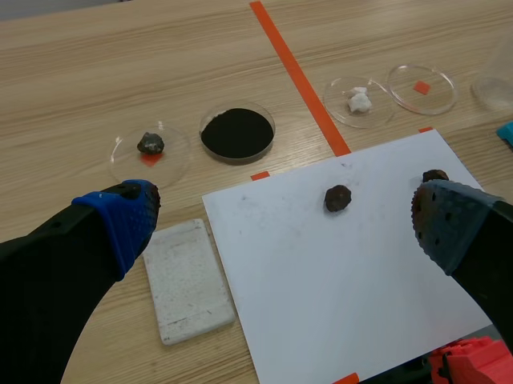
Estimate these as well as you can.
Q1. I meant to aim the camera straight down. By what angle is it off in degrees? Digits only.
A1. 30

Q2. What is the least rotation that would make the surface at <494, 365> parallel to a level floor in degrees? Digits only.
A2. 61

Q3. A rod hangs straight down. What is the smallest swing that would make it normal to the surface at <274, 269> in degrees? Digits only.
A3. 0

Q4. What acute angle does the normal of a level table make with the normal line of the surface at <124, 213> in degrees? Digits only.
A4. 80

